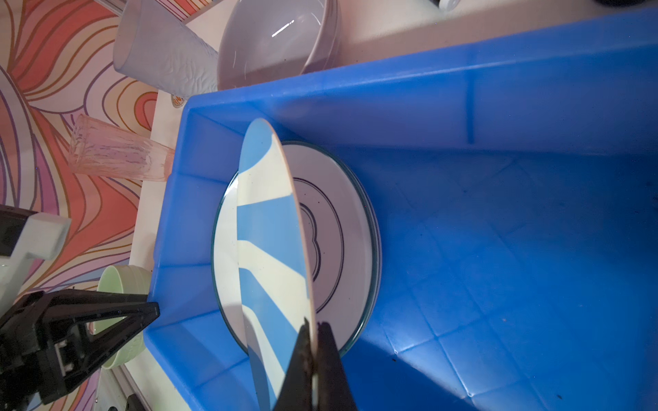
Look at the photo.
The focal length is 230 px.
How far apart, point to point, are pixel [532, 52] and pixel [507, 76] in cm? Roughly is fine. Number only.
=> 1
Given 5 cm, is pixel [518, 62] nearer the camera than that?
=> No.
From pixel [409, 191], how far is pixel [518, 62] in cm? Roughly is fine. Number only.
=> 11
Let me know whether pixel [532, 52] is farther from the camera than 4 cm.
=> Yes.
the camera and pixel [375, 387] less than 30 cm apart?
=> Yes.
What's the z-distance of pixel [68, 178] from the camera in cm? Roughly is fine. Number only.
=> 50
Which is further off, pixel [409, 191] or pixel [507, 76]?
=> pixel [409, 191]
